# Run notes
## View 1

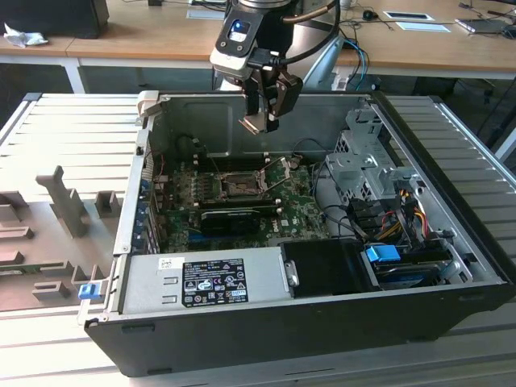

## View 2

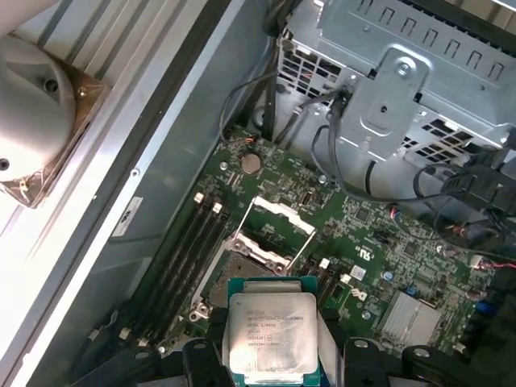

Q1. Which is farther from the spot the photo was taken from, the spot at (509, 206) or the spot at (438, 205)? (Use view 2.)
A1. spot at (438, 205)

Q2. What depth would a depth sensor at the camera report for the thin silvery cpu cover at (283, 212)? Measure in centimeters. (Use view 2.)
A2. 32.1

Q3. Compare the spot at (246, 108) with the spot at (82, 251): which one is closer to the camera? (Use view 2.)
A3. spot at (82, 251)

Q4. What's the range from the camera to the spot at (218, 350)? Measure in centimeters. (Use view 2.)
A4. 11.2

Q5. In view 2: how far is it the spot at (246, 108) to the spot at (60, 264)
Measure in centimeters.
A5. 23.7

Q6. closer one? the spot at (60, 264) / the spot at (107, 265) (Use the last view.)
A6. spot at (60, 264)

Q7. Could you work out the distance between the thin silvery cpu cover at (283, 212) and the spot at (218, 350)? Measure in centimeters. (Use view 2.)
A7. 21.7

